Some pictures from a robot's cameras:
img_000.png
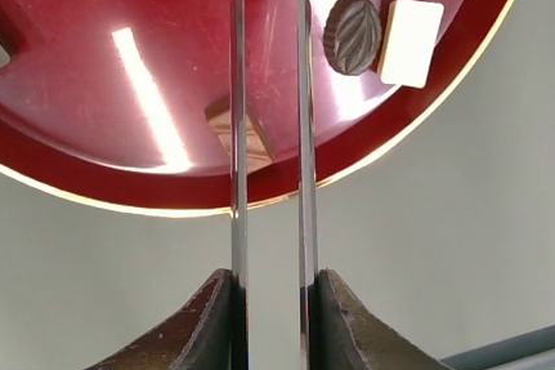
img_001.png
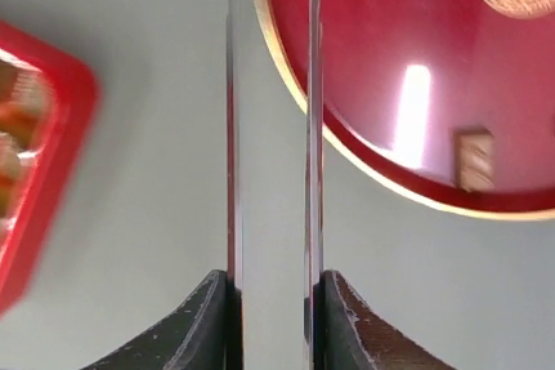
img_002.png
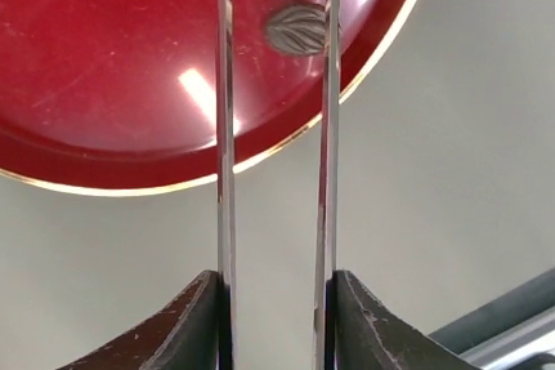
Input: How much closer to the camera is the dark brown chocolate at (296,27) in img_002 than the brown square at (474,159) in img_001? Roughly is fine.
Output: 7 centimetres.
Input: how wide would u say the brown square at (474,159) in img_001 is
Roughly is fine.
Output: 2 centimetres.
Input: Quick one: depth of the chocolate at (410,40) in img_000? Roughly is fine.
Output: 22 centimetres.
